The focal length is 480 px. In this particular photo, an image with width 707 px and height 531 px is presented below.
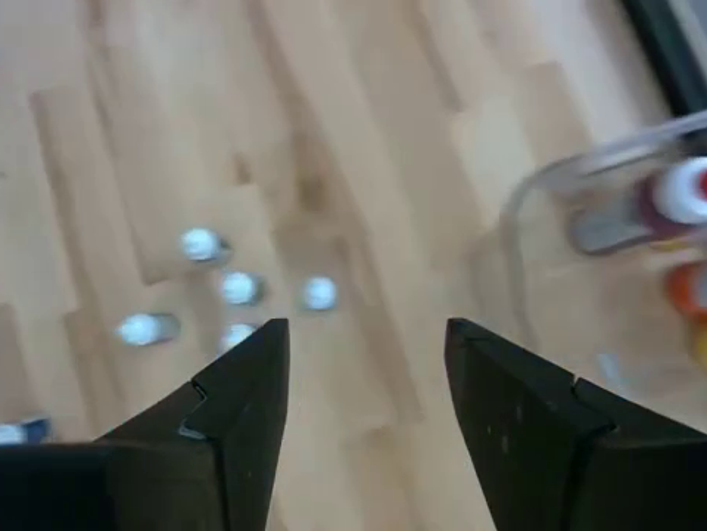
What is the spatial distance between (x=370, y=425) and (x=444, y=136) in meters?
0.189

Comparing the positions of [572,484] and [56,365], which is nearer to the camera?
[572,484]

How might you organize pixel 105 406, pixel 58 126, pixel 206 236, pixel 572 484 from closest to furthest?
pixel 572 484 → pixel 206 236 → pixel 105 406 → pixel 58 126

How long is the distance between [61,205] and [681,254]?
402 mm

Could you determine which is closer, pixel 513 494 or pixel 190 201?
pixel 513 494

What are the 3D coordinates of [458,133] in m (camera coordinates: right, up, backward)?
(0.068, 0.087, -0.317)

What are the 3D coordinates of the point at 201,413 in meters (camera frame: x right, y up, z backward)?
(-0.021, -0.020, -0.063)

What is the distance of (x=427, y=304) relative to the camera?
301mm

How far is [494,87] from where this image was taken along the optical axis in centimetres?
32.1

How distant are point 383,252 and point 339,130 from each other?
0.087m

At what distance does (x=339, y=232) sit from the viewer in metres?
0.307

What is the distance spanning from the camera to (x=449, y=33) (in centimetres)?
32.7

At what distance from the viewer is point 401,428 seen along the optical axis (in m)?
0.290

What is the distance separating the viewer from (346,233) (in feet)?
1.007

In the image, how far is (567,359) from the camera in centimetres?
29.9

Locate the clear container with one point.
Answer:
[629, 207]

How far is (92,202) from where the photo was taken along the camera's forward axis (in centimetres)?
30.9

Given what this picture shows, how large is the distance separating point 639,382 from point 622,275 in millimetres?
66
